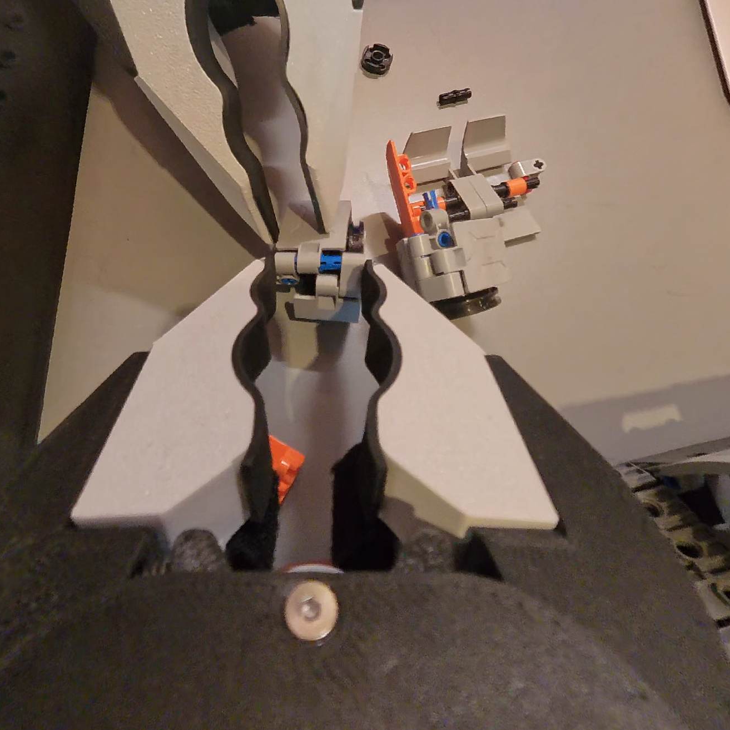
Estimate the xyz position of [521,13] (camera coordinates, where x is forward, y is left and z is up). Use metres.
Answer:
(0.239, -0.088, 0.202)

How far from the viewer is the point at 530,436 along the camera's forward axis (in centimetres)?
8.1

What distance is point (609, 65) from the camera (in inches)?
9.48

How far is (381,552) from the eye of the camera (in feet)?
0.566

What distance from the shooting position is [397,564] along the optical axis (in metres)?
0.062

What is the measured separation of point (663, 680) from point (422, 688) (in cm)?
2.7

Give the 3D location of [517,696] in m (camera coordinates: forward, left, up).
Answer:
(0.051, -0.014, -0.031)

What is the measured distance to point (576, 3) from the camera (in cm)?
24.7

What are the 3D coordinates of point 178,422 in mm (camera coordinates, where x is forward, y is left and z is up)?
(75, 32, -9)

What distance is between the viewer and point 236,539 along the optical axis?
0.162m

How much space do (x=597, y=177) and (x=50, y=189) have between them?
251mm

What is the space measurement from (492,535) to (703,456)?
3.91 inches

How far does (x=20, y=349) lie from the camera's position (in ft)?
0.489

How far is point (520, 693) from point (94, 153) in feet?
0.746

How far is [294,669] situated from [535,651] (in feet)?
0.082

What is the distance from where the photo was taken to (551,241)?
0.694ft

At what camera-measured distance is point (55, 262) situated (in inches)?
6.41
